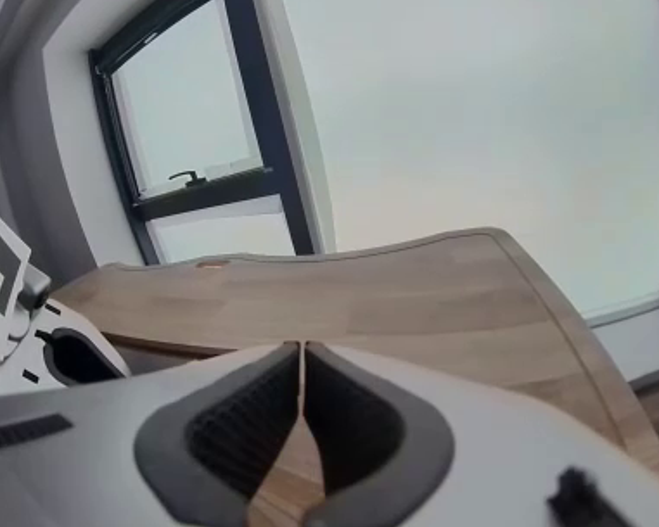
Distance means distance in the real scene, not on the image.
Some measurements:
Q: The spot at pixel <109, 304> to the spot at pixel <317, 304>, how far?
A: Somewhere around 54.5 centimeters.
Q: Tell me the distance from the viewpoint to the spot at pixel <66, 189>.
A: I'd say 79.9 centimeters.
Q: Find the distance between the spot at pixel <327, 161> and the camera.
A: That's 88.0 centimeters.
Q: Find the depth of the spot at pixel <109, 304>.
A: Estimated at 53.5 centimeters.
Q: how far the spot at pixel <66, 189> from the spot at pixel <462, 7>
A: Straight line: 170.9 centimeters.
Q: Which is nearer to us in this shot, the spot at pixel <317, 304> or the spot at pixel <99, 209>?
A: The spot at pixel <317, 304> is closest.
